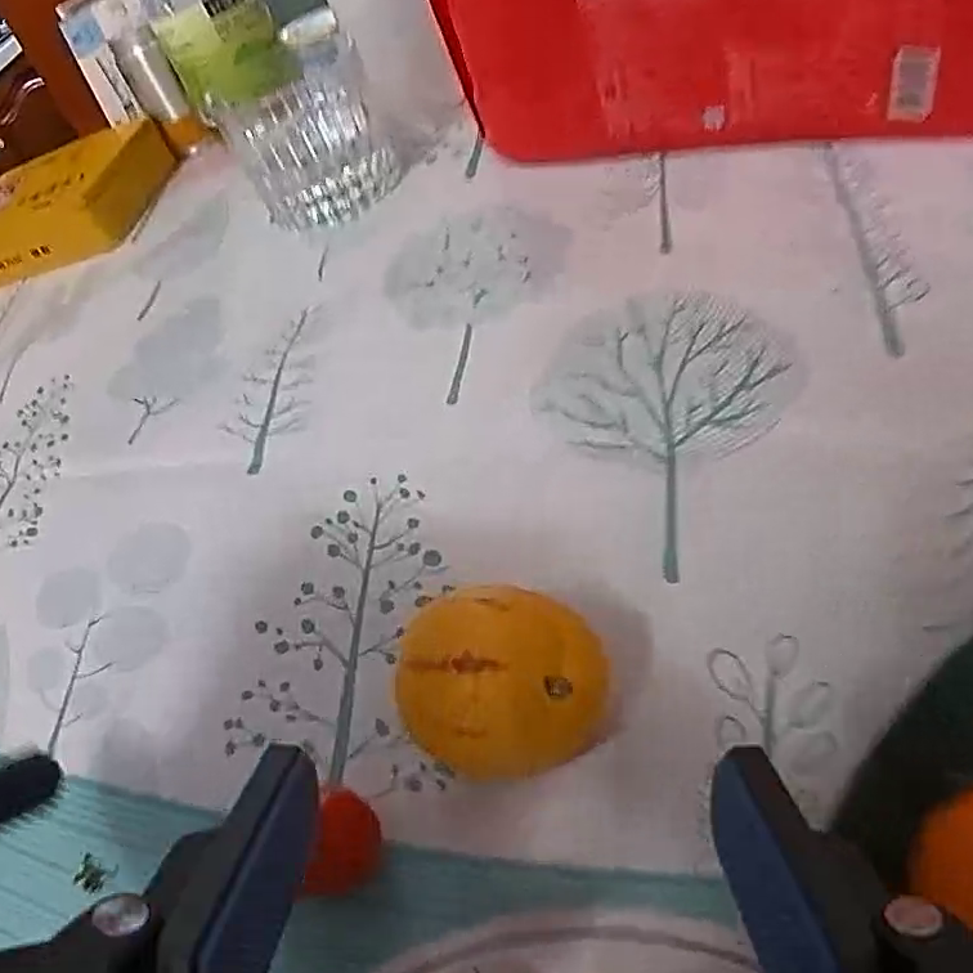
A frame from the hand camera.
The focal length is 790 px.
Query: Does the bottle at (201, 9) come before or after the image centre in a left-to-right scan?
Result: before
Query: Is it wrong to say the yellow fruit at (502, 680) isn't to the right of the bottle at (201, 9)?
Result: yes
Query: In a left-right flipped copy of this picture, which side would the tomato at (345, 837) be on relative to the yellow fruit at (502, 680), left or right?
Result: right
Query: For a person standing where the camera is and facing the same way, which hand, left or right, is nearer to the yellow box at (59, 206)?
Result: left
